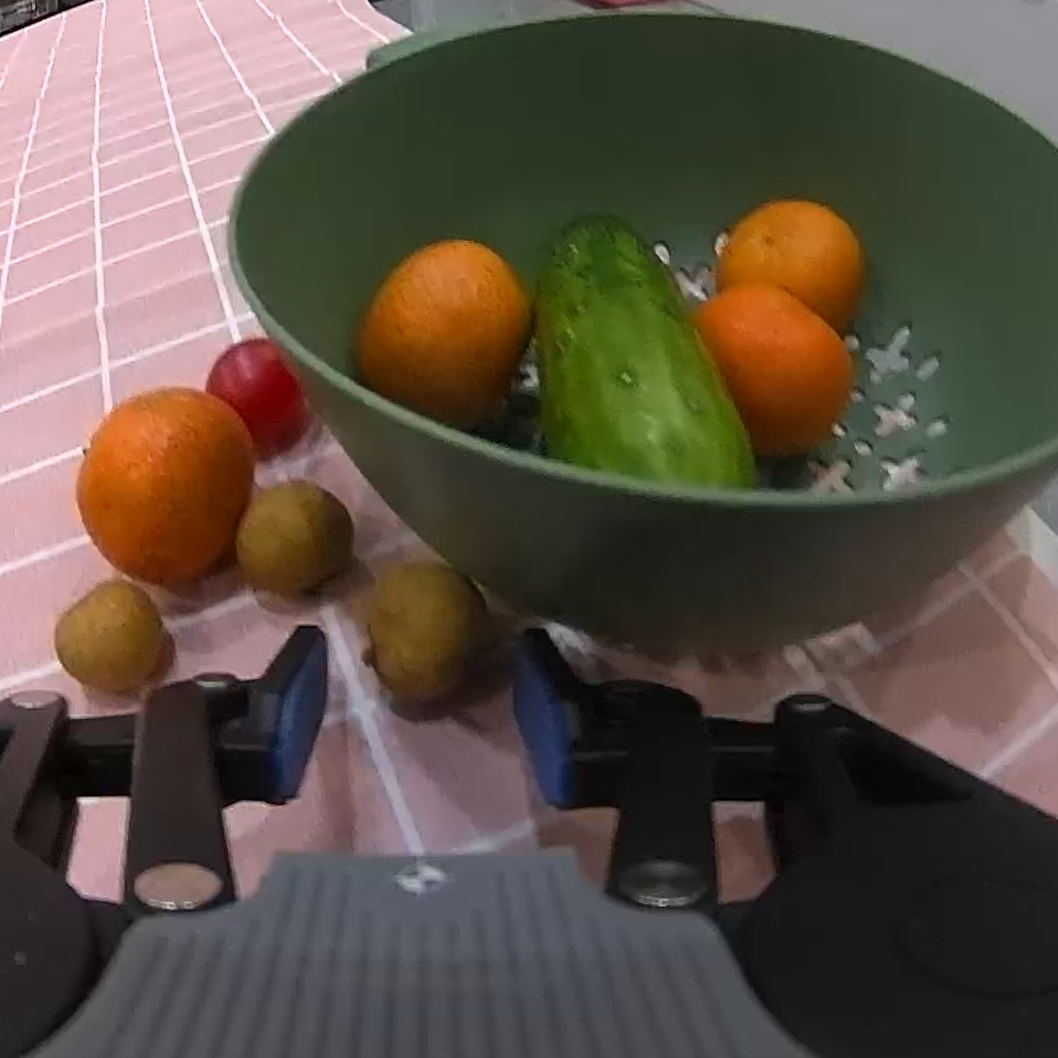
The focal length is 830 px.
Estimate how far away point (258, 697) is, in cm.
10.9
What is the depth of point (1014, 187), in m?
0.164
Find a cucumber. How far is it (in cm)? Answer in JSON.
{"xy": [634, 398], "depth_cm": 12.8}
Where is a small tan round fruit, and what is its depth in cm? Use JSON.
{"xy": [297, 532], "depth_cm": 18.0}
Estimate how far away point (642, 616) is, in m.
0.125
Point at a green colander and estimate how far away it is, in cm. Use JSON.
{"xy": [1002, 338], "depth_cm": 17.1}
